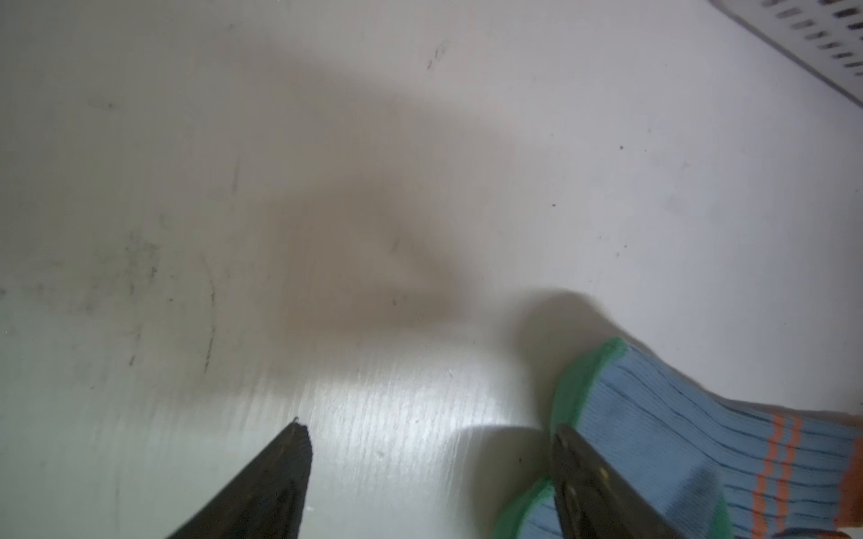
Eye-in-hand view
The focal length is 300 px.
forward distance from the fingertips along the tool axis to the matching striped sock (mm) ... 48
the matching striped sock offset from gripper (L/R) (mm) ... right 187
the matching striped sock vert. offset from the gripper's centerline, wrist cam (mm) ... down 97
